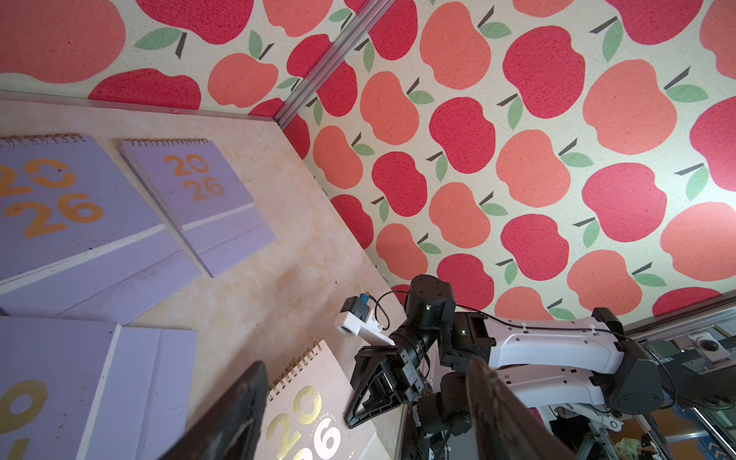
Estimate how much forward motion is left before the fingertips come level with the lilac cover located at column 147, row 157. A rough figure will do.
31cm

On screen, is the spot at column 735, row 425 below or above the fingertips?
Below

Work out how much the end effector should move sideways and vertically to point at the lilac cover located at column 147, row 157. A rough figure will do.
Left: 31cm / up: 0cm

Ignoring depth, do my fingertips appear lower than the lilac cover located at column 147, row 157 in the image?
Yes

